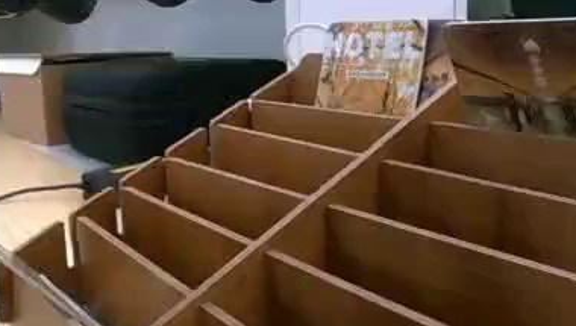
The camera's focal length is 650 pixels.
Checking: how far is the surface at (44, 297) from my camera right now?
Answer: About 7.8 in.
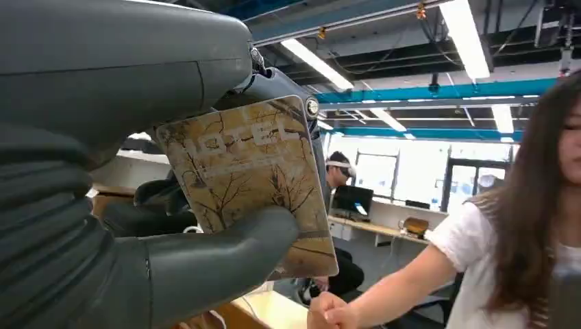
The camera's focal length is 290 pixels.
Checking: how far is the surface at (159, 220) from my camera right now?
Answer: About 25.6 in.
